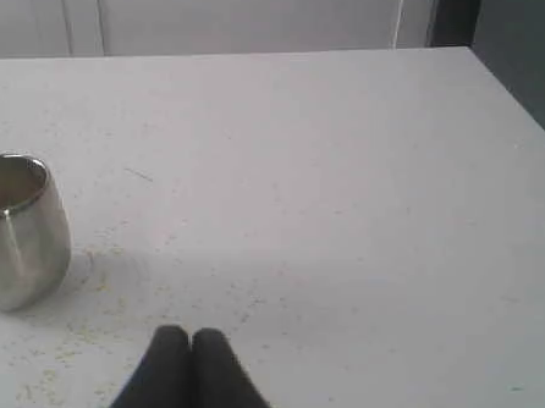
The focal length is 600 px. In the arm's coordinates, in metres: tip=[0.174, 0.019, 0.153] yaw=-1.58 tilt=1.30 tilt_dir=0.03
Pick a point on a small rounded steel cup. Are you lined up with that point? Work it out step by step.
Small rounded steel cup: at (3, 231)
Where the gripper would land, going straight down: below the image
Error right in the image ≈ -0.110 m
Error up in the image ≈ 0.179 m
Image right, in the arm's axes = (cos(yaw), sin(yaw)) = (cos(-1.58), sin(-1.58)) = (-0.009, -1.000)
Image up, in the arm's axes = (-sin(yaw), cos(yaw)) = (1.000, -0.009)
Move = error right × image right + error up × image up = -0.110 × (-0.009, -1.000) + 0.179 × (1.000, -0.009) = (0.180, 0.108) m
Target = tip + move = (0.174, 0.019) + (0.180, 0.108) = (0.354, 0.127) m
Length of the move = √(0.180² + 0.108²) = 0.210 m
Lined up (within 0.02 m)? 0.210 ≥ 0.02, so no
